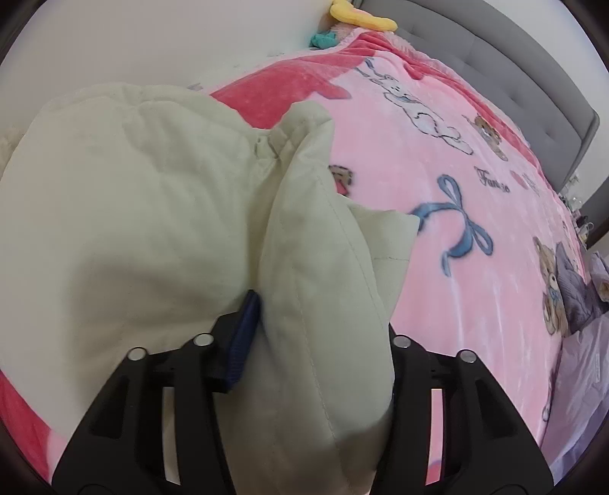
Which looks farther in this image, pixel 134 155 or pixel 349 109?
pixel 349 109

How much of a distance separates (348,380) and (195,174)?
0.12m

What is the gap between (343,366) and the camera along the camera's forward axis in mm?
70

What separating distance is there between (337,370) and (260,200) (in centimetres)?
10.0

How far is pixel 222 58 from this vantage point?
454mm

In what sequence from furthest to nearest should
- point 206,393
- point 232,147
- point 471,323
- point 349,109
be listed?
point 349,109 → point 471,323 → point 232,147 → point 206,393

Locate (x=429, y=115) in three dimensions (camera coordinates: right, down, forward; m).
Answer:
(0.302, -0.297, 0.439)

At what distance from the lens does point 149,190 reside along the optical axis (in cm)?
10.2

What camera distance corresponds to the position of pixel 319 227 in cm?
10.4

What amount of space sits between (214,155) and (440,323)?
23.0cm

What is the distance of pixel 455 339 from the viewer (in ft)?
0.58

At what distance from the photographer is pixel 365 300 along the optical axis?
0.291 ft

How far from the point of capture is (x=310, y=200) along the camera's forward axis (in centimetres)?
11.2

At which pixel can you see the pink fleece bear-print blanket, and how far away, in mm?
[476, 236], 259 mm

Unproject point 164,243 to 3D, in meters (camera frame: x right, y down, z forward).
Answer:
(-0.067, 0.001, 0.100)

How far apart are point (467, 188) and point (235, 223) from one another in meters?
0.37

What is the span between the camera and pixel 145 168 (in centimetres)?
10.4
